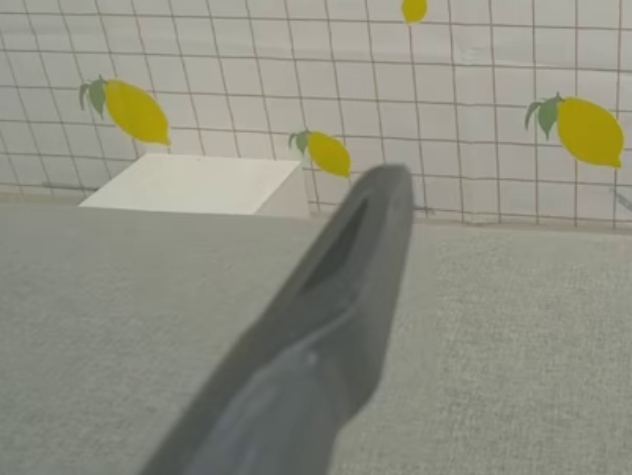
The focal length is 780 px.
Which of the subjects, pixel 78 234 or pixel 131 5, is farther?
pixel 131 5

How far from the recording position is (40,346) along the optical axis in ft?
1.29

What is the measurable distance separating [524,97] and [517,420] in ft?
1.91

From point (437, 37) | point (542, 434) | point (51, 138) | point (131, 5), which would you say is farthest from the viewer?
point (51, 138)

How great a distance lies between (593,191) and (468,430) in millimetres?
612

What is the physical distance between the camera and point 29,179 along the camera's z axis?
1.16 m

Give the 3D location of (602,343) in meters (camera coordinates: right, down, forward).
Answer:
(0.123, 0.048, 0.330)

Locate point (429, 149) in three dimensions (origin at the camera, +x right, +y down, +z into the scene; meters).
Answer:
(0.127, -0.100, 0.902)

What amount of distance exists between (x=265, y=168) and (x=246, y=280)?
0.58 meters

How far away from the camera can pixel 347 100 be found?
0.91m

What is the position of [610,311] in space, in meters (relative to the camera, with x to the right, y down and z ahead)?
(0.133, 0.037, 0.348)

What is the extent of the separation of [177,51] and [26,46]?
20.3cm

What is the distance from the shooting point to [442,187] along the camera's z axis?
36.31 inches

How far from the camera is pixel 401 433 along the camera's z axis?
309 mm

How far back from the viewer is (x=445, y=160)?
90.3cm

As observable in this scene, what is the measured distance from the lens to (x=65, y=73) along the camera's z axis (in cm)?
104.4

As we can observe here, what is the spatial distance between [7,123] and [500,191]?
25.46 inches

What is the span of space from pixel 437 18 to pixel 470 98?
9.8 centimetres

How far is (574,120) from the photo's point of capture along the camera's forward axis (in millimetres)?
812

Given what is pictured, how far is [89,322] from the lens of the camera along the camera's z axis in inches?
15.78

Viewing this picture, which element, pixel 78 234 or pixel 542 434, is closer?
pixel 542 434

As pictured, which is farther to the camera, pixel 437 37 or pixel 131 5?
pixel 131 5

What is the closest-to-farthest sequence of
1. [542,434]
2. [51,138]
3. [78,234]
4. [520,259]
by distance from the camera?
[542,434]
[520,259]
[78,234]
[51,138]
